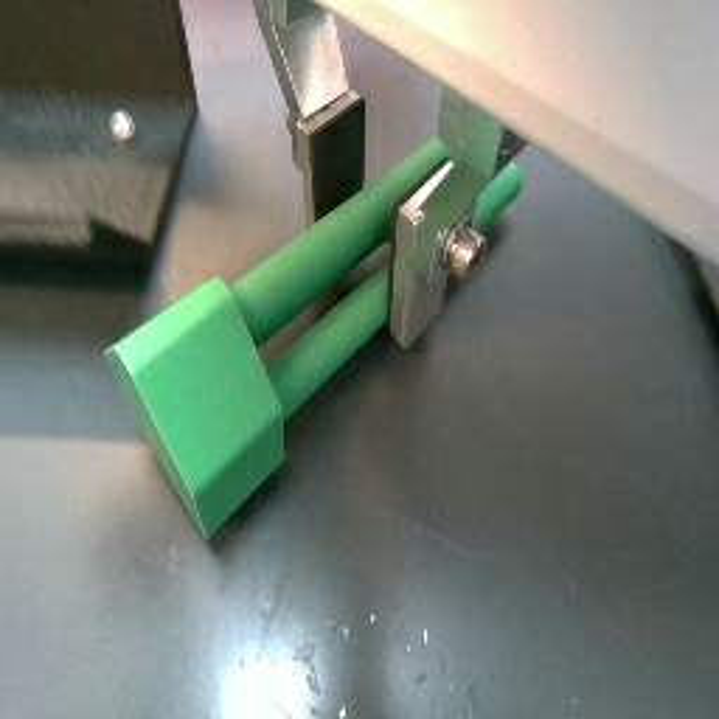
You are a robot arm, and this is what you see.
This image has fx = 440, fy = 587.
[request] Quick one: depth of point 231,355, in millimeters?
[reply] It's 108 mm away.
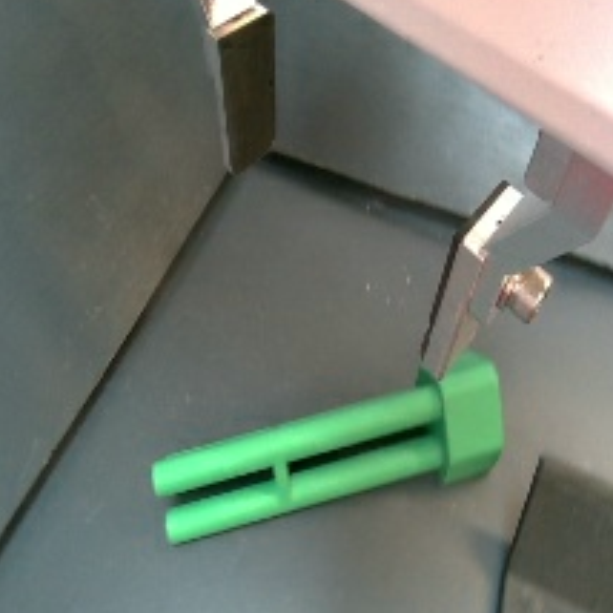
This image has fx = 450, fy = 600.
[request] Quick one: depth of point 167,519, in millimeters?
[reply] It's 193 mm away.
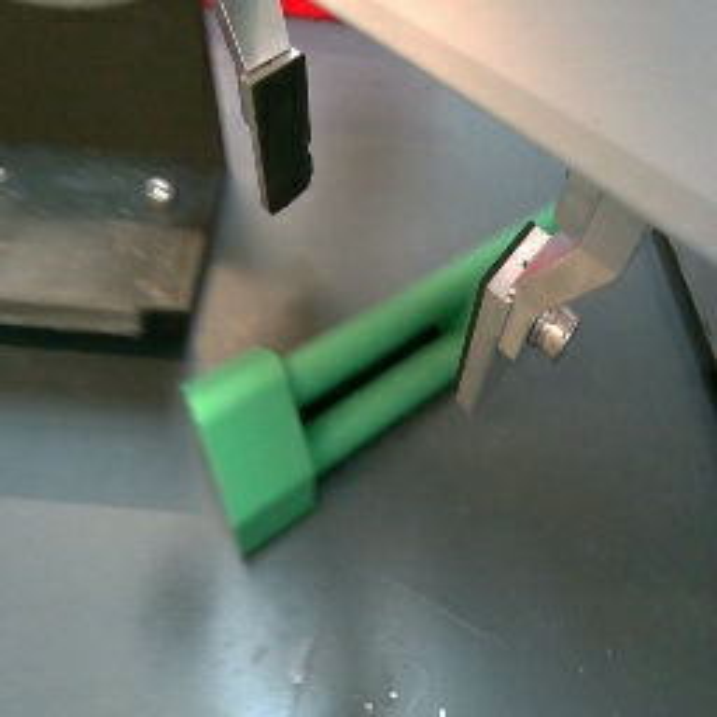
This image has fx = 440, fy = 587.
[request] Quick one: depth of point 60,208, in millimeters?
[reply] It's 187 mm away.
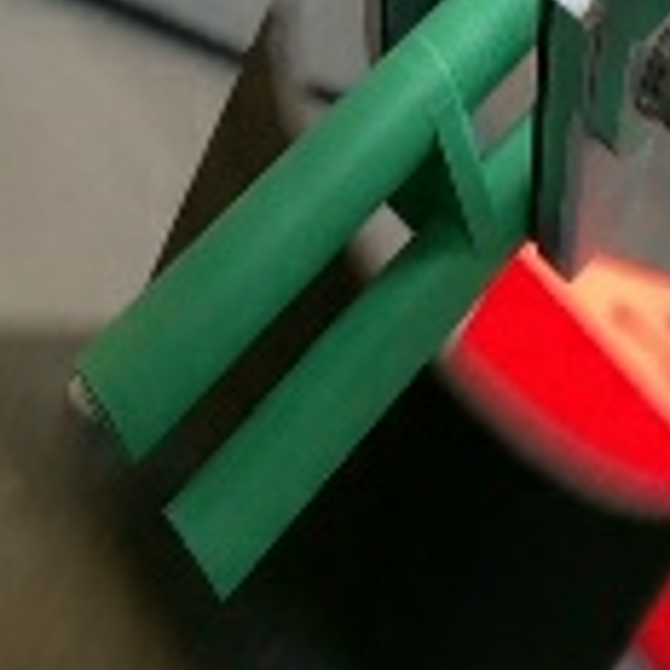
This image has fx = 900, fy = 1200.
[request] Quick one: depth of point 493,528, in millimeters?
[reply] It's 160 mm away.
